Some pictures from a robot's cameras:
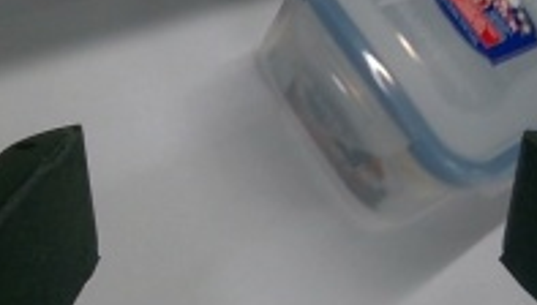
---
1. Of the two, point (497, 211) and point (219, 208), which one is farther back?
point (497, 211)
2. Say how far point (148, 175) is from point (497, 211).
approximately 13.3cm
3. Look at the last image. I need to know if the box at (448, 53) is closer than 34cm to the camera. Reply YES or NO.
YES
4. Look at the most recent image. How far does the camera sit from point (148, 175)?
approximately 17.9cm
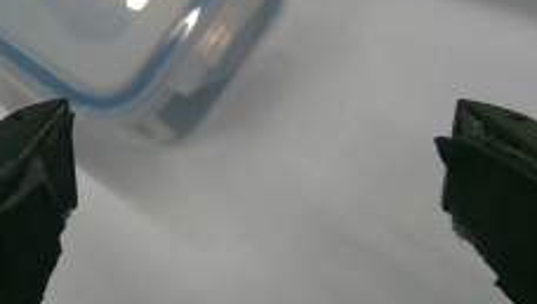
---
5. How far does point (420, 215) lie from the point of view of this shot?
approximately 16.0cm
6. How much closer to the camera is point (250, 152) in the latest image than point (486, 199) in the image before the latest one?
5.0cm
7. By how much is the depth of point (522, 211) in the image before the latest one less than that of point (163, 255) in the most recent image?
7.2cm
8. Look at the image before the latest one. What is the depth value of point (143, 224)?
approximately 17.1cm
